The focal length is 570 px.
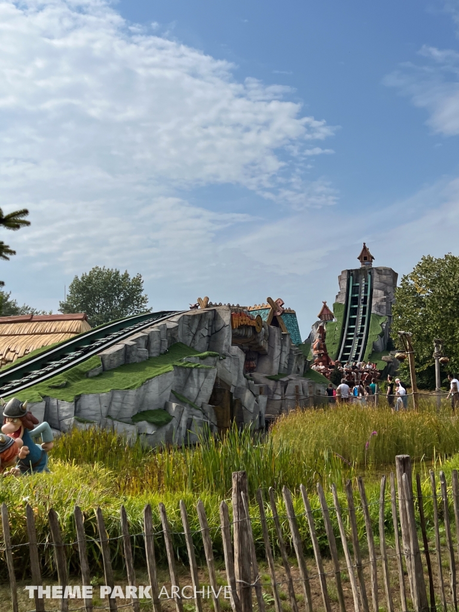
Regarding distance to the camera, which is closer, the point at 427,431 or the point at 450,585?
the point at 450,585

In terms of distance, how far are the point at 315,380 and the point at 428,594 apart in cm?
2720

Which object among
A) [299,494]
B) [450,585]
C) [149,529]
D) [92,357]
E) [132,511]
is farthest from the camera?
[92,357]

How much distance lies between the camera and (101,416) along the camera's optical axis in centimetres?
1400

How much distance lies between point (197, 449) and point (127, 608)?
3.13 meters

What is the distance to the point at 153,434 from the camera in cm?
1466

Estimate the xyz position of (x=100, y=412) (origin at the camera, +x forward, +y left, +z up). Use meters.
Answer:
(14.09, 3.22, -2.64)

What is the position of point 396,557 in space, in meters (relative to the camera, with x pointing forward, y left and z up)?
(5.72, -1.69, -2.55)

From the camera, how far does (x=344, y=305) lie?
158ft

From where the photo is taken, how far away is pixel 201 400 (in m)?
17.7

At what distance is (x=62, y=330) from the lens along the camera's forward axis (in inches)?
869

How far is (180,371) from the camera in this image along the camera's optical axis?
1727 cm

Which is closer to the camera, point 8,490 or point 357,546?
point 357,546

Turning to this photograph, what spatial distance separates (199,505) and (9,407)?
456 centimetres

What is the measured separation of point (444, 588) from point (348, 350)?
42.2 m

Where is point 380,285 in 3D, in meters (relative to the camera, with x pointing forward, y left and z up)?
(47.50, -12.68, 1.68)

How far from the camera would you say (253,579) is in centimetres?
395

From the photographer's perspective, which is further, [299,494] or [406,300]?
[406,300]

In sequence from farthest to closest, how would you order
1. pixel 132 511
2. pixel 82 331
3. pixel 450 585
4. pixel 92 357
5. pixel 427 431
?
pixel 82 331 → pixel 92 357 → pixel 427 431 → pixel 132 511 → pixel 450 585

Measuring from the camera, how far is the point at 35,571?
3641 millimetres

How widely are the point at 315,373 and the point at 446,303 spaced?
8.72 metres

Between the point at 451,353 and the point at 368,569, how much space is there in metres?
24.7

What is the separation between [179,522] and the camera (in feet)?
18.6
